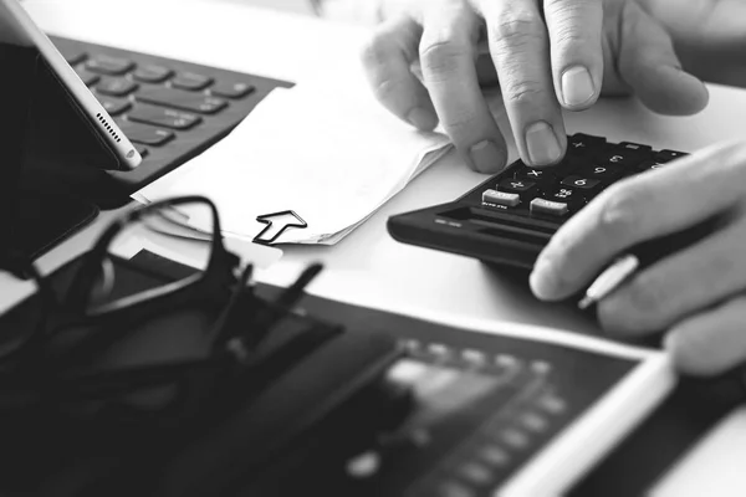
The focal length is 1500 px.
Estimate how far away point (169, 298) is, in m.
0.49
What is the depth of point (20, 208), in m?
0.59
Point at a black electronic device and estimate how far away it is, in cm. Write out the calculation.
Position in the image: (525, 203)
Opposite edges: (398, 240), (684, 153)
Apparent size = √((684 - 398)² + (240 - 153)²) = 299 px
Real size ≈ 10.6 cm
Distance = focal length × real size / apparent size = 1500 × 10.6 / 299 = 53.2 cm
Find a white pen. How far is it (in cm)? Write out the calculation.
Position in the image: (609, 280)
Opposite edges: (580, 307), (635, 256)
Apparent size = √((635 - 580)² + (307 - 256)²) = 75 px
Real size ≈ 2.4 cm
Distance = focal length × real size / apparent size = 1500 × 2.4 / 75 = 48.0 cm
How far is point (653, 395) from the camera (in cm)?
43.9
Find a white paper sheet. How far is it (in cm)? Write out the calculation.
Position in the image: (307, 163)
Opposite edges: (136, 198), (444, 136)
Apparent size = √((444 - 136)² + (198 - 136)²) = 314 px
Real size ≈ 12.9 cm
Distance = focal length × real size / apparent size = 1500 × 12.9 / 314 = 61.6 cm
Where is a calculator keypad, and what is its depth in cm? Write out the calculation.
Position in the image: (572, 178)
Opposite edges: (483, 205), (684, 153)
Apparent size = √((684 - 483)² + (205 - 153)²) = 208 px
Real size ≈ 7.7 cm
Distance = focal length × real size / apparent size = 1500 × 7.7 / 208 = 55.5 cm
